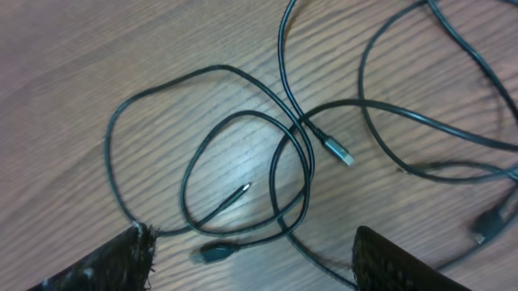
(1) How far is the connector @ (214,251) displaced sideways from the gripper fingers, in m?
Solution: That's 0.04 meters left.
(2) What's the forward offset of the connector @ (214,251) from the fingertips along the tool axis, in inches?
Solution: Something like 4 inches.
